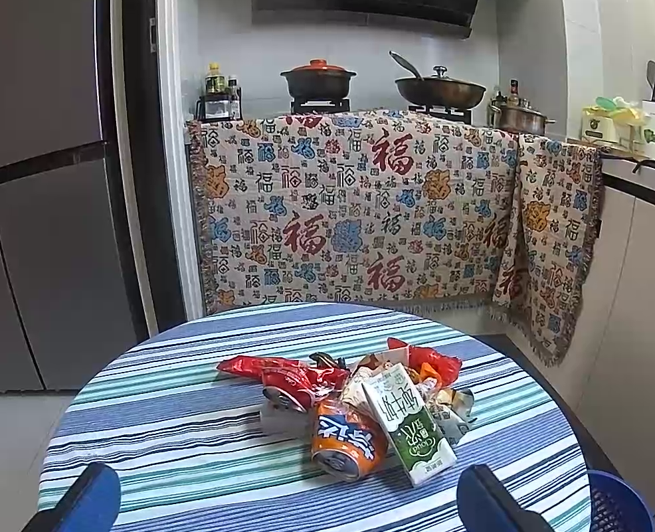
more distant: the spot at (239, 175) or the spot at (475, 118) = spot at (475, 118)
more distant: the spot at (98, 489) or the spot at (603, 278) = spot at (603, 278)
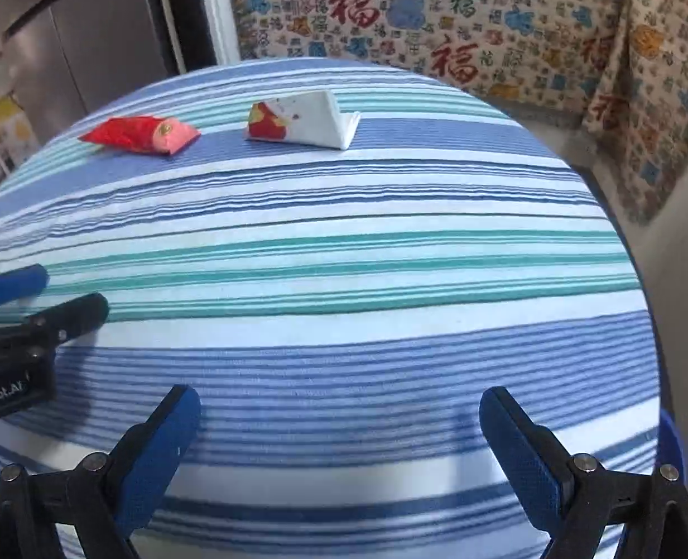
more distant: the spot at (354, 181) or the spot at (85, 373) = spot at (354, 181)
more distant: the spot at (617, 166) or the spot at (218, 369) = spot at (617, 166)
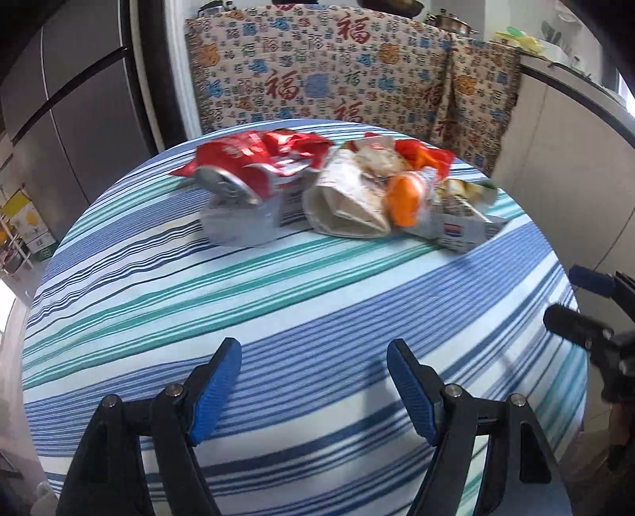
more distant: the spot at (132, 405) or the spot at (277, 99) = spot at (277, 99)
more distant: the spot at (233, 296) or the spot at (440, 401) = spot at (233, 296)
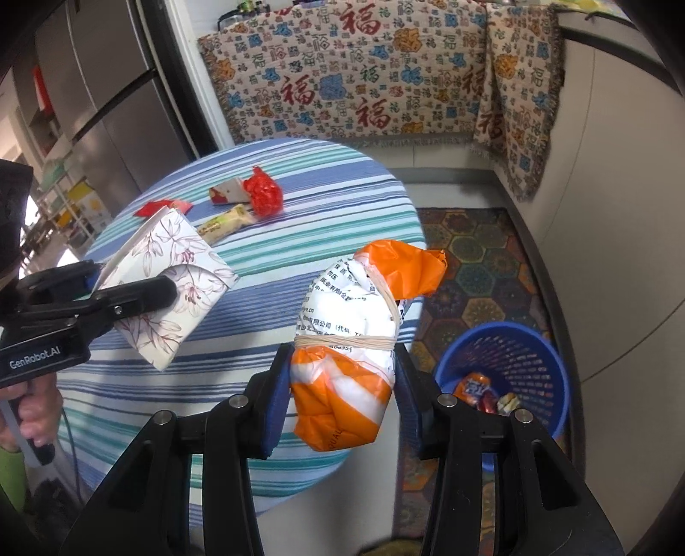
more distant: the spot at (126, 322) or the spot at (507, 441) = spot at (126, 322)
more distant: the spot at (316, 475) or the spot at (367, 279) = spot at (316, 475)
